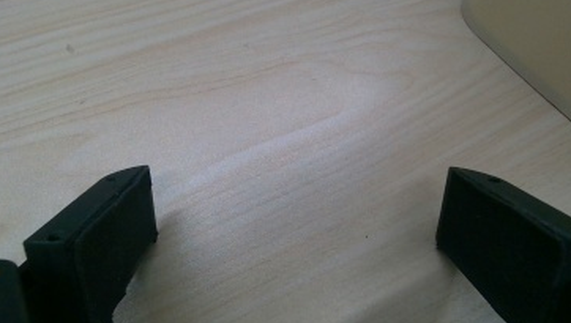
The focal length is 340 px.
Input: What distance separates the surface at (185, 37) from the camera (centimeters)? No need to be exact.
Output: 19
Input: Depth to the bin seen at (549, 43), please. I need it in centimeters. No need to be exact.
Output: 18
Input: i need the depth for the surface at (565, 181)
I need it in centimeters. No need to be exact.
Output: 16
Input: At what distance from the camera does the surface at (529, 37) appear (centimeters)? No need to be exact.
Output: 18
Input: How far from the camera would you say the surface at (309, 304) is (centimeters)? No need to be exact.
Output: 12
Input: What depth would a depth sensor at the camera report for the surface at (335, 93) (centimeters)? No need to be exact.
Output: 17
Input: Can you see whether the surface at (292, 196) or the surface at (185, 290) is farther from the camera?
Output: surface at (292, 196)
